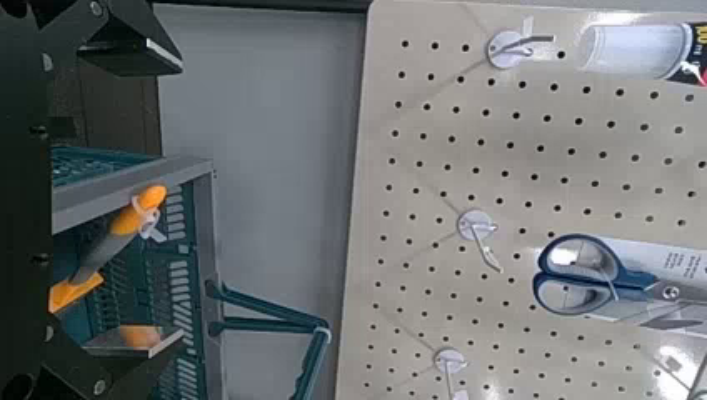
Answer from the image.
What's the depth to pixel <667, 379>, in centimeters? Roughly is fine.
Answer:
40 cm.
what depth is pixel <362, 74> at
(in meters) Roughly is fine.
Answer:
0.37 m.
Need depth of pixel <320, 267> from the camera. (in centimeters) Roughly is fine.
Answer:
47 cm.
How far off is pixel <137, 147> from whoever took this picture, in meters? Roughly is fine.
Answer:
0.42 m.
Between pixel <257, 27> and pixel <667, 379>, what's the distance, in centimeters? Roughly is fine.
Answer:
60 cm.
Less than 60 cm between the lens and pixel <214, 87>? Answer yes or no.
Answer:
Yes.
